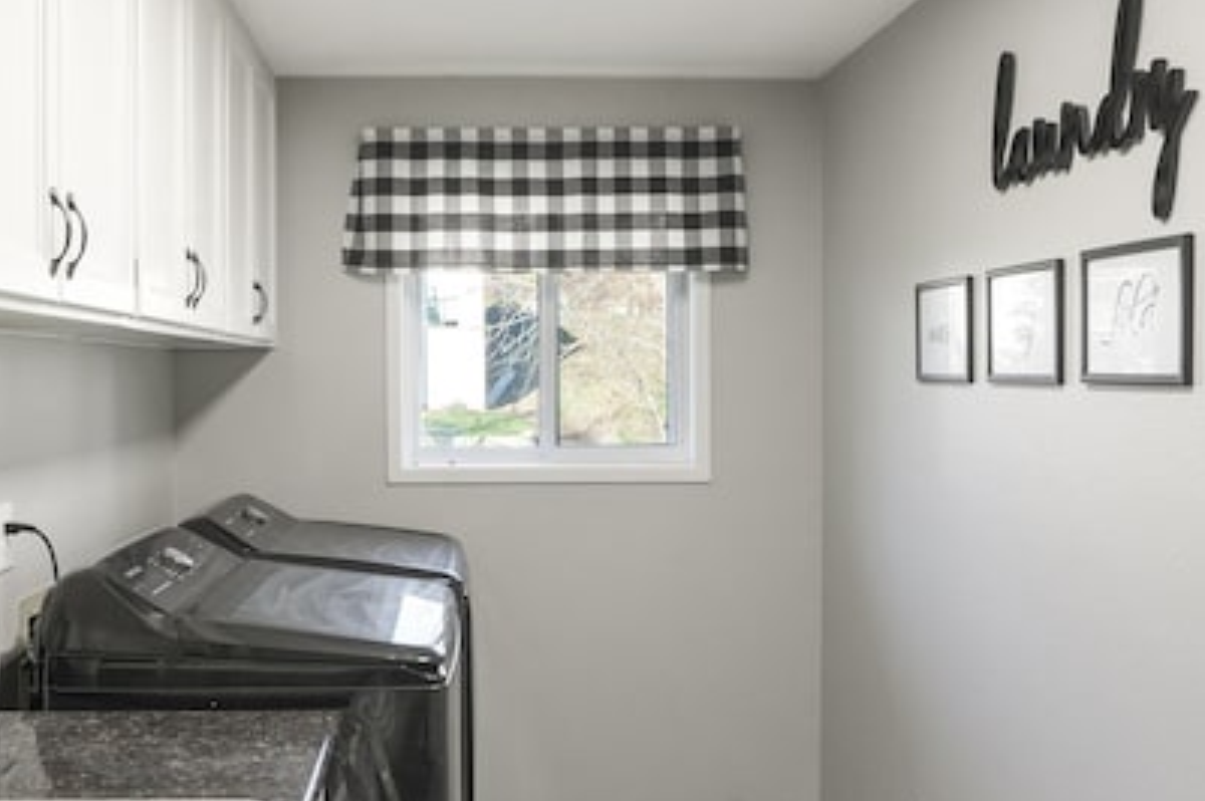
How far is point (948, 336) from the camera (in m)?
2.592
